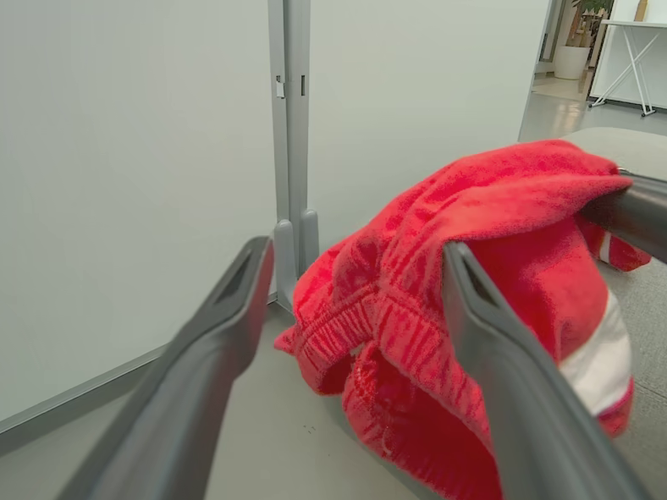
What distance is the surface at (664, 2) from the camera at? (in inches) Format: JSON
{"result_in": 125.6}
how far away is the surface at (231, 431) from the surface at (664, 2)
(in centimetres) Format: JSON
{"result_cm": 454.1}
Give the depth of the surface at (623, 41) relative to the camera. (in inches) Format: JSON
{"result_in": 135.3}
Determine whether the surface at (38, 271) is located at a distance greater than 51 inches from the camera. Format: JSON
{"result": false}
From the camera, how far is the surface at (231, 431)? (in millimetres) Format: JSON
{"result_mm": 660}
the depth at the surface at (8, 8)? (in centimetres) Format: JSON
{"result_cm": 40.7}
